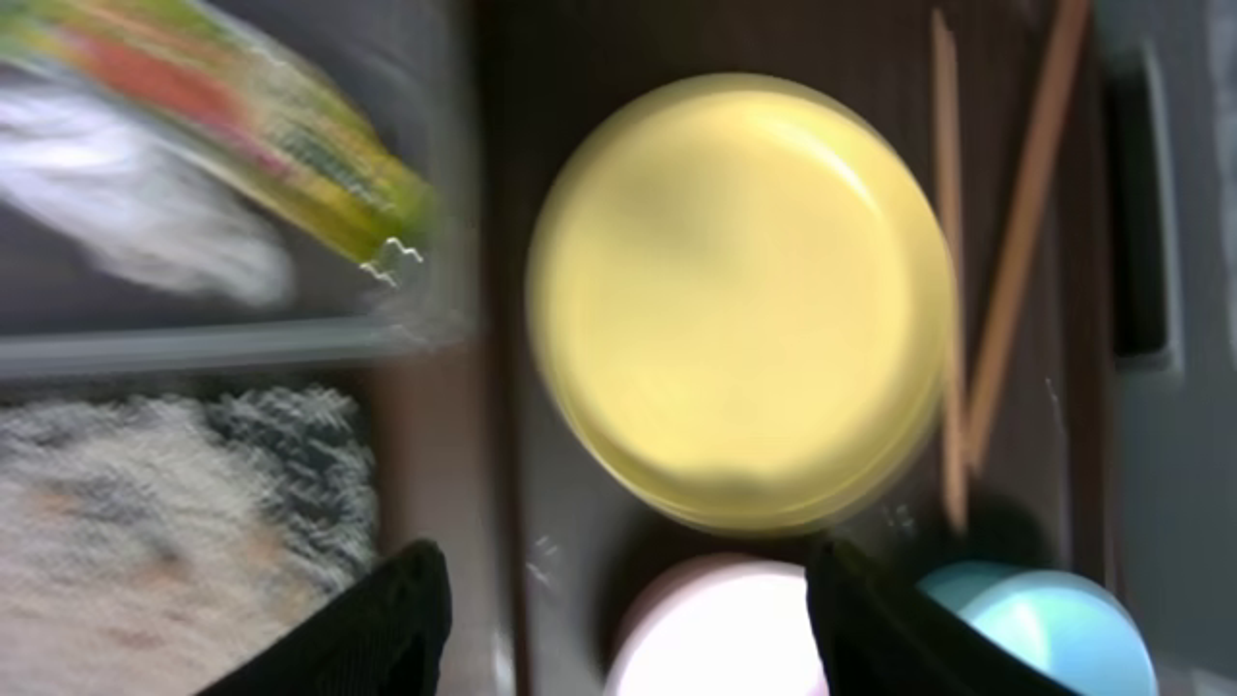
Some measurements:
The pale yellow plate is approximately 19 cm in width.
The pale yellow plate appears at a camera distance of 28 cm.
